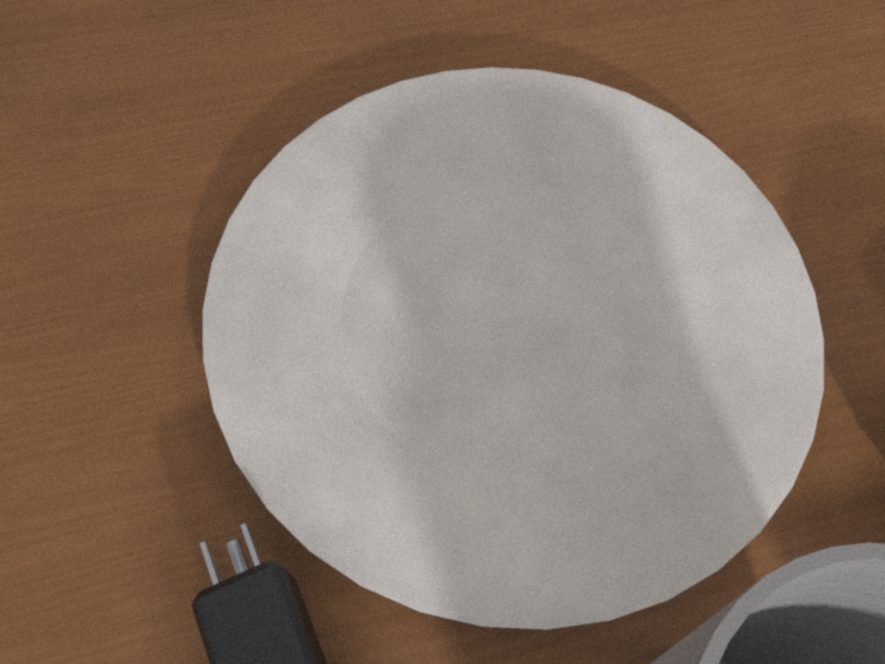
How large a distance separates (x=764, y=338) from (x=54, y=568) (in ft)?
0.841

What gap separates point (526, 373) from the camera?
0.286 metres

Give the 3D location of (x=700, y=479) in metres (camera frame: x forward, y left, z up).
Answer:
(0.263, -0.086, -0.049)

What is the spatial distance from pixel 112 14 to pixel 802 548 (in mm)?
363

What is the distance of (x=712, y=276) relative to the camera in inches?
11.80

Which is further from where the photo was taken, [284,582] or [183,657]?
[183,657]

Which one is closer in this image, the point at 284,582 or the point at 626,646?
the point at 284,582

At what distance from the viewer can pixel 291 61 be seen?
0.351 metres

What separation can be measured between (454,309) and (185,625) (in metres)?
0.141

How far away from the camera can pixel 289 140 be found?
0.332 meters

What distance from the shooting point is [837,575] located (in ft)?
0.533

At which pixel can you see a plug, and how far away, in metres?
(254, 612), 0.216 metres

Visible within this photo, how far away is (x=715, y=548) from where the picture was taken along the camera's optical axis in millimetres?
248

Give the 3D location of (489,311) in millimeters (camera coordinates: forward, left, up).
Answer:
(296, -18, 8)

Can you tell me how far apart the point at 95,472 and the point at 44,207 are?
0.115 metres

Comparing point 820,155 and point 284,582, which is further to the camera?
point 820,155

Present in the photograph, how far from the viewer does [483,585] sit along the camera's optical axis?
24.3 cm

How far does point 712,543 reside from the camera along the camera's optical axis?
0.249m
